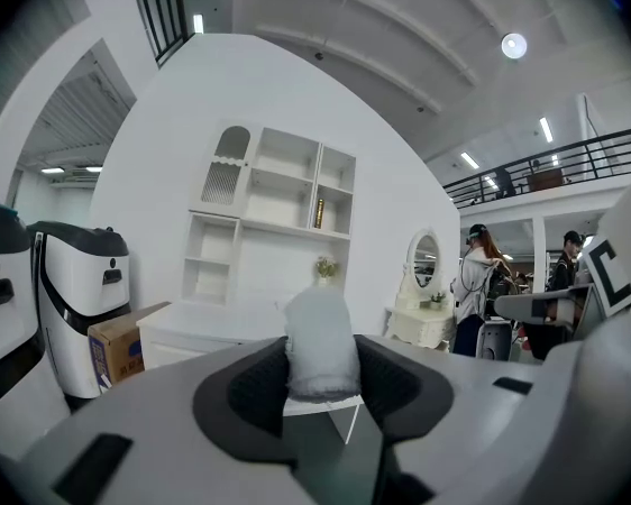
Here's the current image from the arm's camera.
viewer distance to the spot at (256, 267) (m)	1.148
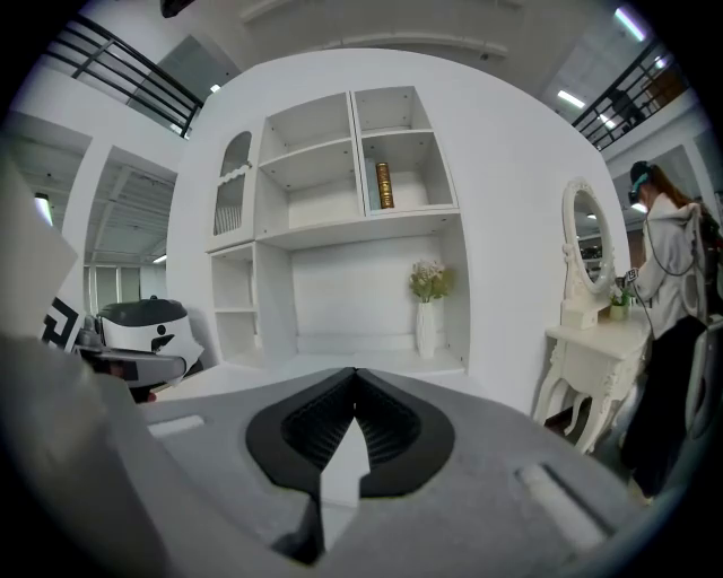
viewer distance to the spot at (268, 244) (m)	0.626
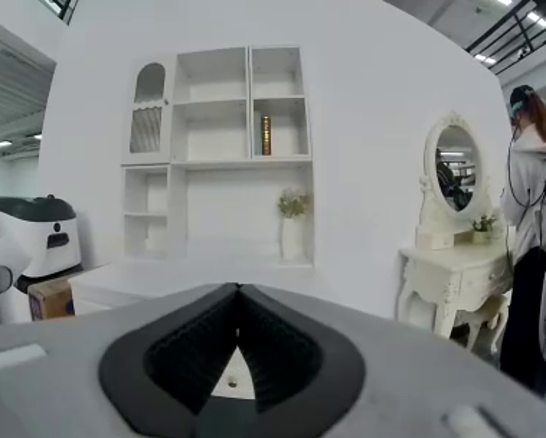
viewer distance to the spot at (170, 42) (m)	1.094
